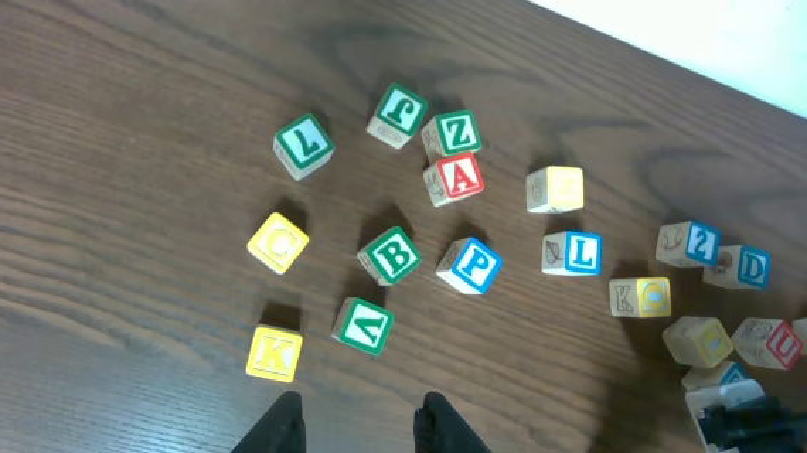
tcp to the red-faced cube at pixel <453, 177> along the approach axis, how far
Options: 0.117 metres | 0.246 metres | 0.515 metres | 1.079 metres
0.246 metres
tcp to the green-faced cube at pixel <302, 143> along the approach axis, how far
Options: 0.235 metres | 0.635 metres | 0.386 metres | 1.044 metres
0.235 metres
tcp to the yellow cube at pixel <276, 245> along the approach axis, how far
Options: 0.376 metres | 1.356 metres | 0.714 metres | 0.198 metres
0.198 metres
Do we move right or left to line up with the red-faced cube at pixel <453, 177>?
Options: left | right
right
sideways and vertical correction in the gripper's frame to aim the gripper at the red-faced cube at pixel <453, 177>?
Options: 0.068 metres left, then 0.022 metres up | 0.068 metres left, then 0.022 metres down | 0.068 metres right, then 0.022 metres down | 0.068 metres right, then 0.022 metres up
0.068 metres right, then 0.022 metres down
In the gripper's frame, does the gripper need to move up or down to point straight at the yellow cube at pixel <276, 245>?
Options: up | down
down
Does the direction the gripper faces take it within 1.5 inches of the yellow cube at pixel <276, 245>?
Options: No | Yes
No
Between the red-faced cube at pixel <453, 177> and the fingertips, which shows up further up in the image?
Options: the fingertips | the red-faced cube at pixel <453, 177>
the red-faced cube at pixel <453, 177>
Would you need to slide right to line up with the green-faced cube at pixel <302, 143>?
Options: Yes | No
No
